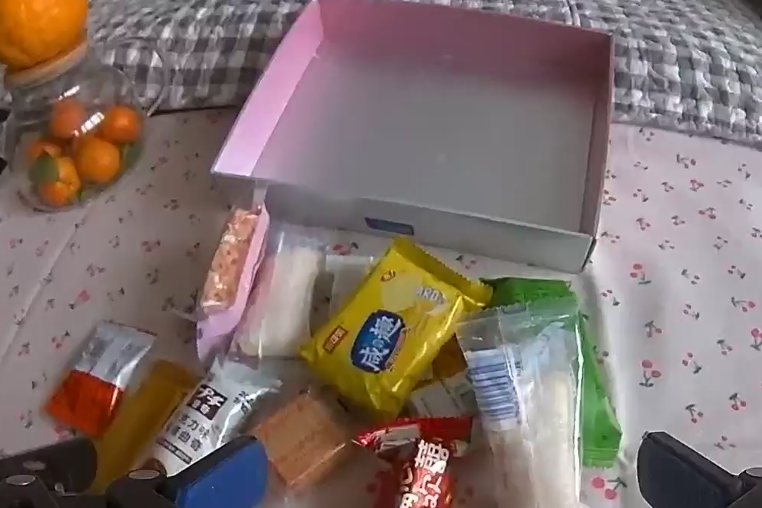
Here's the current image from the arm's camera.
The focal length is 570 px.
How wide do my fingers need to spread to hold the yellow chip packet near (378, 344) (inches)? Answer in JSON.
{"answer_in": 2}
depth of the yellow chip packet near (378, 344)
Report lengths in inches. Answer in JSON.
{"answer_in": 11}
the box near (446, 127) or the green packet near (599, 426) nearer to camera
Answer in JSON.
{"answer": "green packet"}
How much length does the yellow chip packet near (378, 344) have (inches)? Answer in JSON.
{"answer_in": 3}
